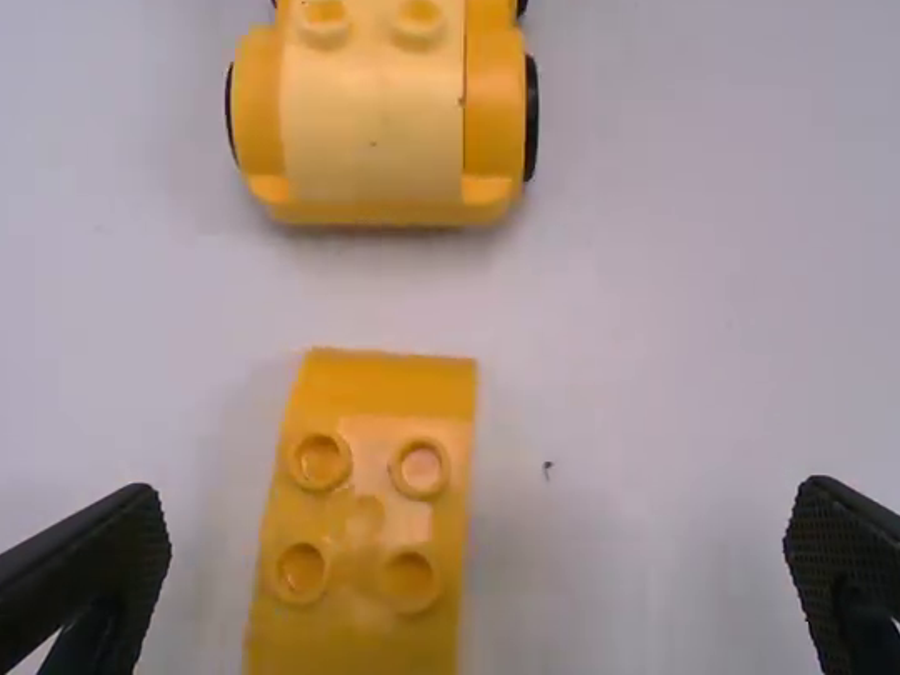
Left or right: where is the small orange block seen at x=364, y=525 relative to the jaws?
left

